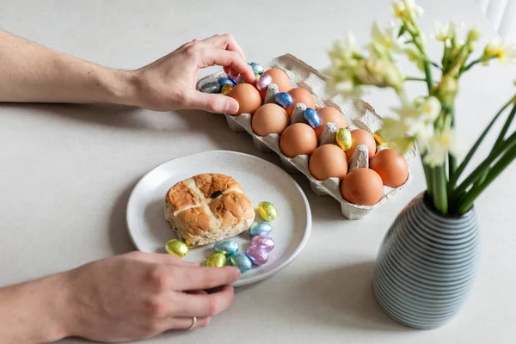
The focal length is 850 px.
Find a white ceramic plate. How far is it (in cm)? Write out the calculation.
Pixel: (252, 185)
Edge pixels: (130, 197), (310, 216)
Size in the image = √((310 - 130)² + (216 - 197)²) = 181 px
Physical size ≈ 20.8 cm
Distance = focal length × physical size / size in the image = 850 × 20.8 / 181 = 97.7 cm
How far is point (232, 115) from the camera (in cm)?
105.0
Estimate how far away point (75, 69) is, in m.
1.06
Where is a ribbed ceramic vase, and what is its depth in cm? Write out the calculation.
Pixel: (426, 265)
Edge pixels: (406, 323), (444, 217)
Size in the image = √((444 - 406)² + (323 - 217)²) = 113 px
Physical size ≈ 10.7 cm
Distance = focal length × physical size / size in the image = 850 × 10.7 / 113 = 80.5 cm
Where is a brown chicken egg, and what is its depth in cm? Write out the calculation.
Pixel: (328, 162)
Edge pixels: (308, 164), (347, 160)
Size in the image = √((347 - 308)² + (164 - 160)²) = 39 px
Physical size ≈ 4.4 cm
Distance = focal length × physical size / size in the image = 850 × 4.4 / 39 = 95.9 cm
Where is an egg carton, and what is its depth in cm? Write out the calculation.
Pixel: (321, 99)
Edge pixels: (221, 71), (391, 197)
Size in the image = √((391 - 221)² + (197 - 71)²) = 212 px
Physical size ≈ 26.5 cm
Distance = focal length × physical size / size in the image = 850 × 26.5 / 212 = 106.2 cm
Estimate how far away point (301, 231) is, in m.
0.94
